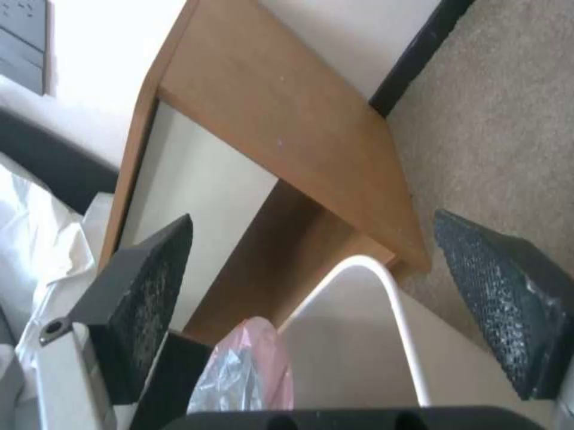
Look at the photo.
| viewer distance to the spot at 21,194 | 62.8 cm |
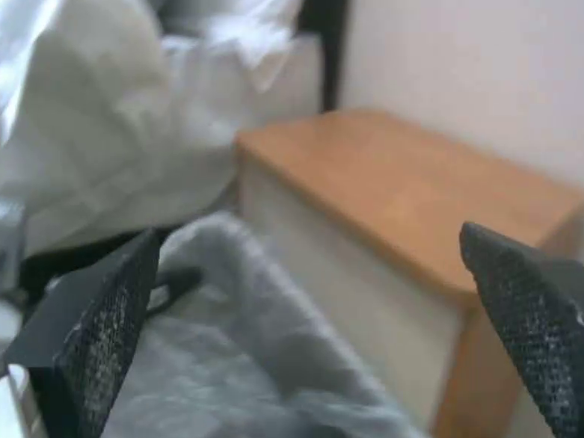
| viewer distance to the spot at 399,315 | 39.1 cm |
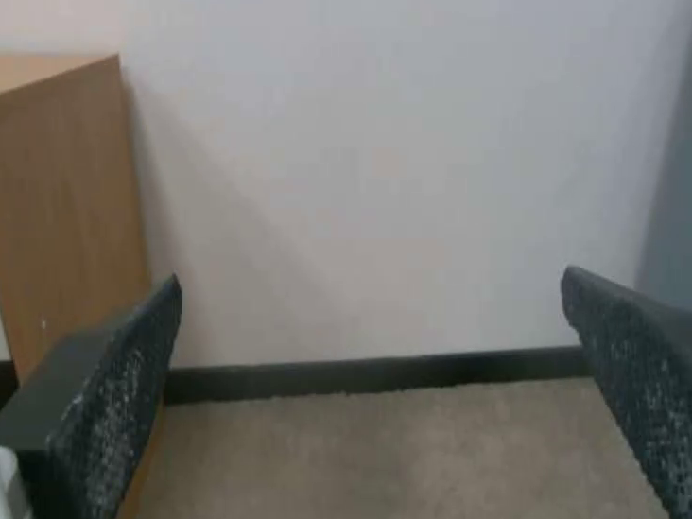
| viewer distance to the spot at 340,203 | 72.8 cm |
